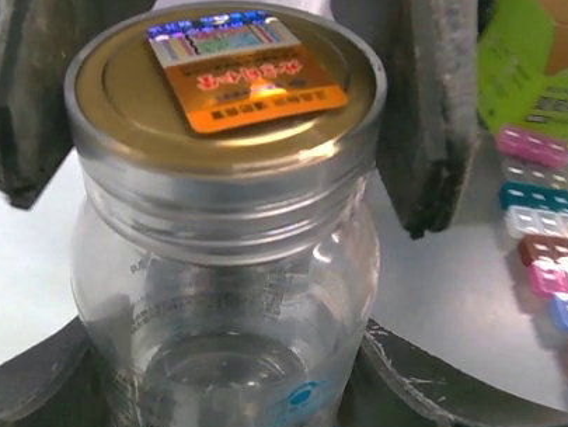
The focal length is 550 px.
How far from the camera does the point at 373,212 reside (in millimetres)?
676

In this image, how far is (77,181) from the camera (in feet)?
2.033

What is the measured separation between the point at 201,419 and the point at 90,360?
0.089 feet

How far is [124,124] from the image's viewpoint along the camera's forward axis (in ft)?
0.217

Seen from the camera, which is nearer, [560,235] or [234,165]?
[234,165]

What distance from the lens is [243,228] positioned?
2.67 inches

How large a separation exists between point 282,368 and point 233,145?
0.042 m

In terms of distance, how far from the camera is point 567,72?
0.707m

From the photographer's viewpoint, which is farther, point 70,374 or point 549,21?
point 549,21

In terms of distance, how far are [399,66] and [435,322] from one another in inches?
21.34

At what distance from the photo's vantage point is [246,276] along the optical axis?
77mm

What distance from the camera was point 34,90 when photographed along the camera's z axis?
7.1 cm

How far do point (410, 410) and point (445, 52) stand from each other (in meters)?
0.050

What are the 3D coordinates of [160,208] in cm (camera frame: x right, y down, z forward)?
(-1.5, -0.1, 6.6)

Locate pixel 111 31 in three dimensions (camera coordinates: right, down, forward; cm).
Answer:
(-2.5, -2.6, 7.8)

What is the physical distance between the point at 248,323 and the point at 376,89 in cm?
3.8

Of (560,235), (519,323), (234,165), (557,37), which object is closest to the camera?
(234,165)

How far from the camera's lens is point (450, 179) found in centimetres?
7.2

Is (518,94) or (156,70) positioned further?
(518,94)

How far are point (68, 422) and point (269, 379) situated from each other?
0.117 feet

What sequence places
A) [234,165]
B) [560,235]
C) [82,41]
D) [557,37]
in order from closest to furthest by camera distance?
[234,165]
[82,41]
[560,235]
[557,37]

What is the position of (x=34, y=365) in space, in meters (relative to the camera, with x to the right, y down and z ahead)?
(-0.044, 0.027, 0.093)

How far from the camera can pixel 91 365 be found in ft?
0.346
